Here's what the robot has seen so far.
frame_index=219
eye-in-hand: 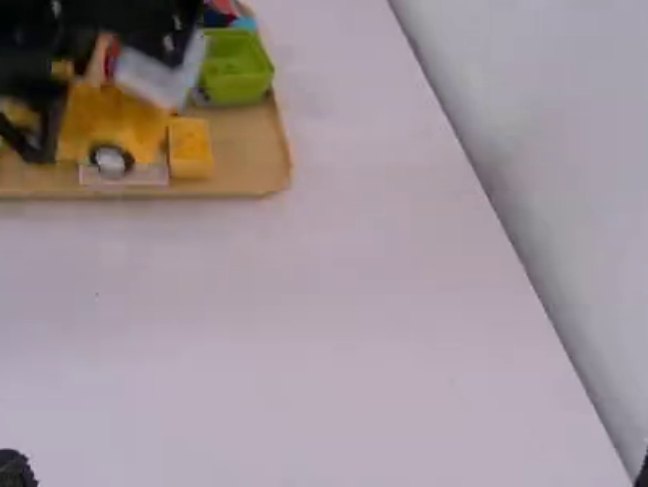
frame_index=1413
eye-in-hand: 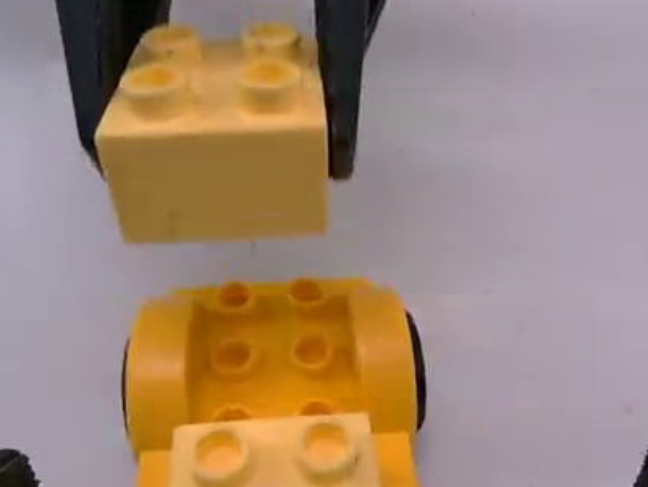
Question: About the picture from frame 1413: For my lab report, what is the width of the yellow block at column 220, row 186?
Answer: ~3.1 cm

